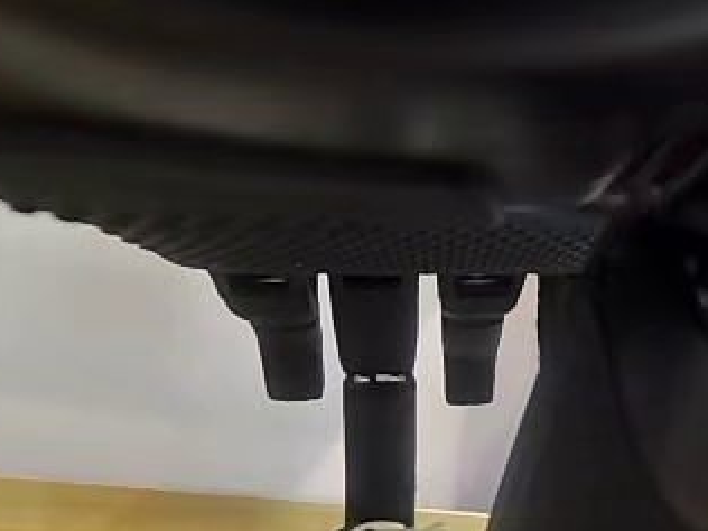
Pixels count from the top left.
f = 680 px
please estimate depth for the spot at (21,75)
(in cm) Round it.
About 6 cm

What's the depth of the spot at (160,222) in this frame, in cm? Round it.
About 7 cm

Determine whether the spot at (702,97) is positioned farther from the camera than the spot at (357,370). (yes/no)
No

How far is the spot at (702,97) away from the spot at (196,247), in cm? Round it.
About 6 cm

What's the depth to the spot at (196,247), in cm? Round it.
About 8 cm

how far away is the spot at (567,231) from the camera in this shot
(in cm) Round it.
About 7 cm

